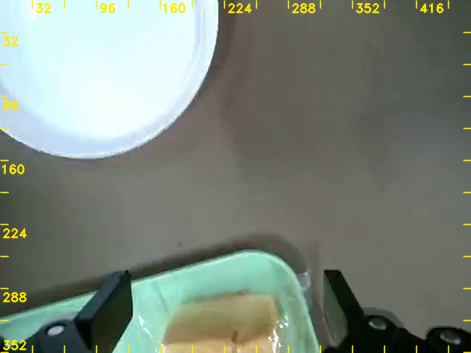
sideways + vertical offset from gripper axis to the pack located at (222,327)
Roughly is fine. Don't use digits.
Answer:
Left: one centimetre, down: six centimetres
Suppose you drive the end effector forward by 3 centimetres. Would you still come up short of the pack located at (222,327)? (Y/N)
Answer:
Y
